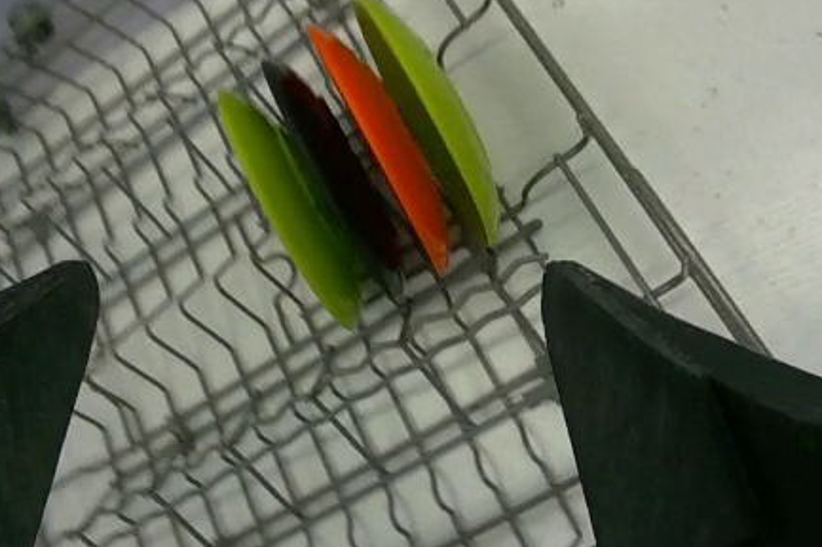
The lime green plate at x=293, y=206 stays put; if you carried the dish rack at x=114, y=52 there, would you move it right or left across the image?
right
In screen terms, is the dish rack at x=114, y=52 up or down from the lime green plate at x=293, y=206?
up
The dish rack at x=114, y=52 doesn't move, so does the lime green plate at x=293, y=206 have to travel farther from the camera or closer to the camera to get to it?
farther
